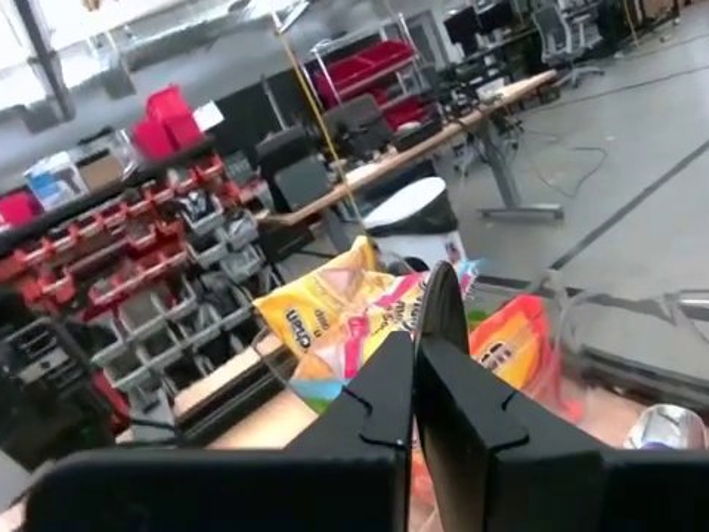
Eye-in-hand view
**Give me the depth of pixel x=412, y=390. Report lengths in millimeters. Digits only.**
75

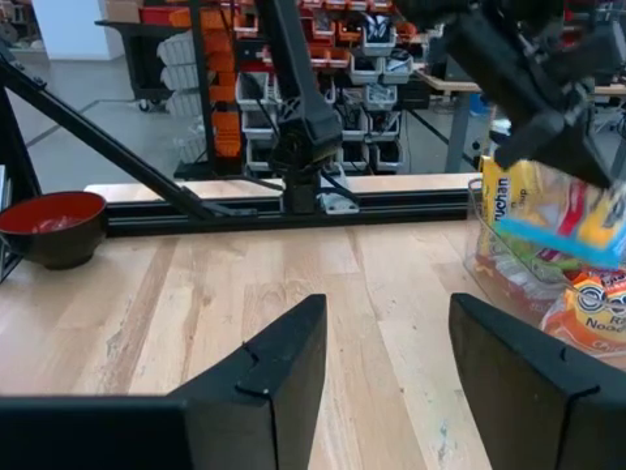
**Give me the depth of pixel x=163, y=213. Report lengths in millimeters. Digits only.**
619

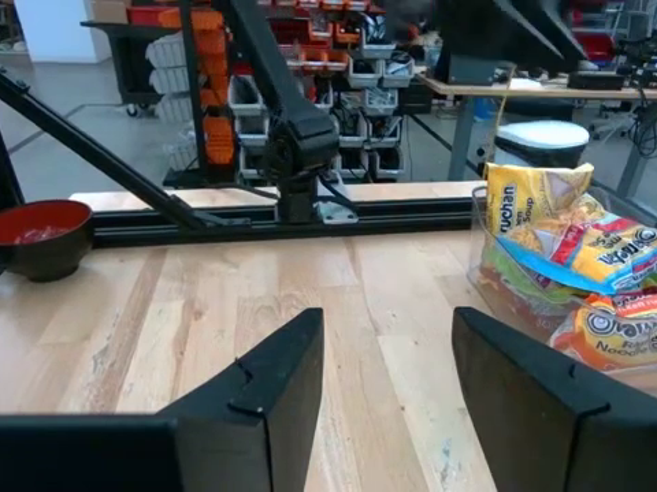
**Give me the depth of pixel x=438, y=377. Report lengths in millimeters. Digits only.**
398

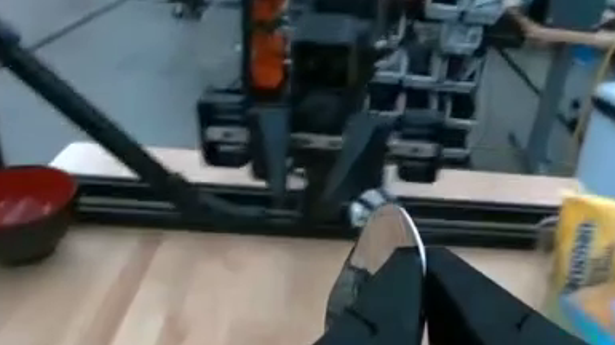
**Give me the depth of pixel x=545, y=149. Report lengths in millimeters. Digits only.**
2511

